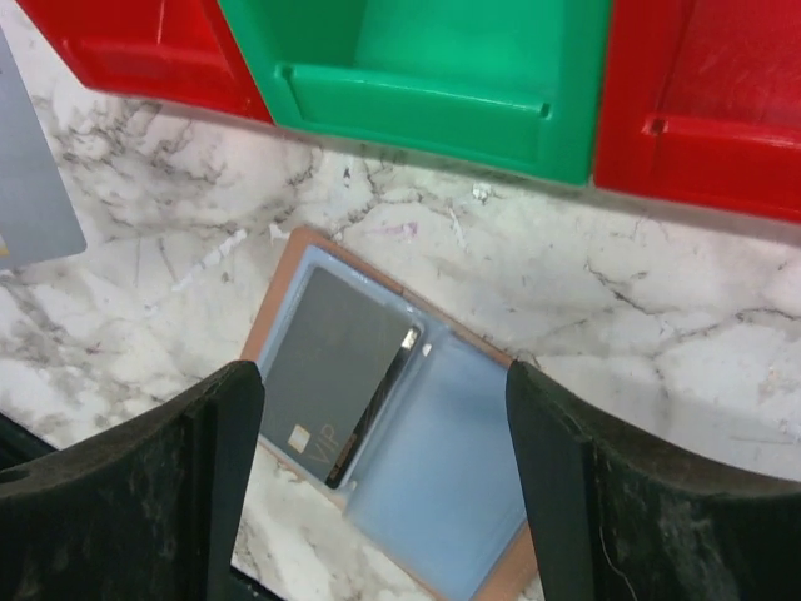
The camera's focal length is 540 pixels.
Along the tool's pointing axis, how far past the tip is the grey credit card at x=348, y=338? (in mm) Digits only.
53
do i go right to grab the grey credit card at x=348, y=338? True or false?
false
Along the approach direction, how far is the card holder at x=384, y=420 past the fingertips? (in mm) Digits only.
26
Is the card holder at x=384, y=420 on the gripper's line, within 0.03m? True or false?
false
